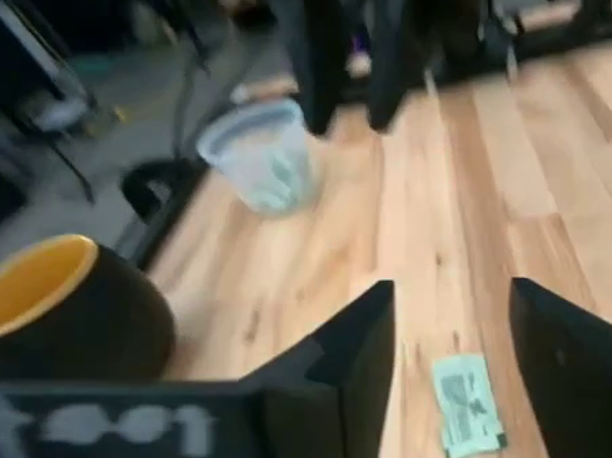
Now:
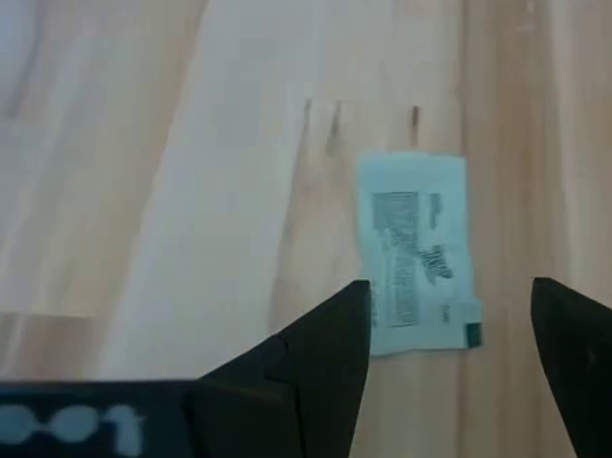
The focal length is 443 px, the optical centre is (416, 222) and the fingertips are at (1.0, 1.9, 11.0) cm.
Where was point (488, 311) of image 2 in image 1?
[508, 426]
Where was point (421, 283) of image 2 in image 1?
[470, 418]
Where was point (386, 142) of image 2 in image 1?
[444, 351]
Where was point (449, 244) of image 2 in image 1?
[482, 397]
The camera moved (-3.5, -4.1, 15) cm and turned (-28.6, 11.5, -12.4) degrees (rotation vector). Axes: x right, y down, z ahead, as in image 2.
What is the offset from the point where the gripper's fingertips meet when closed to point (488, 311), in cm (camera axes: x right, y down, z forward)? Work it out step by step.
Same point in image 1: (508, 426)
Lens distortion: small
Without the rotation = (508, 426) rotated by (28.6, -11.5, 12.4) degrees = (394, 196)
Disparity in y = 196 - 311 = -115 px
Pixels from centre = 196 - 222 = -26 px
Depth = (focal length · move down - pixels from centre · move ahead) / disparity = (443 · (-4.1) - (-26) · 15) / (-115) = (-1816.3 - (-390)) / (-115) = -1426.3 / (-115) = 12.4 cm
Right of the camera = (x - centre x) · depth / focal length = (488 - 416) · 12.4 / 443 = 2.0 cm
Down from the camera = (y - centre y) · depth / focal length = (311 - 222) · 12.4 / 443 = 2.5 cm
Offset = (right, down, depth) - fingertips = (2.0, 2.5, 12.4) - (1.0, 1.9, 11.0) = (1.0, 0.6, 1.4) cm
Would the fingertips close on that exact spot? maybe
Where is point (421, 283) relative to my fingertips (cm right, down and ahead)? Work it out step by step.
Same point in image 1: (470, 418)
Lens distortion: small
Without the rotation = (470, 418) rotated by (28.6, -11.5, 12.4) degrees = (362, 183)
Disparity in y = 183 - 283 = -100 px
Pixels from centre = 183 - 222 = -39 px
Depth = (focal length · move down - pixels from centre · move ahead) / disparity = (443 · (-4.1) - (-39) · 15) / (-100) = (-1816.3 - (-585)) / (-100) = -1231.3 / (-100) = 12.3 cm
Right of the camera = (x - centre x) · depth / focal length = (421 - 416) · 12.3 / 443 = 0.1 cm
Down from the camera = (y - centre y) · depth / focal length = (283 - 222) · 12.3 / 443 = 1.7 cm
Offset = (right, down, depth) - fingertips = (0.1, 1.7, 12.3) - (1.0, 1.9, 11.0) = (-0.9, -0.2, 1.3) cm
Would the fingertips close on that exact spot? maybe
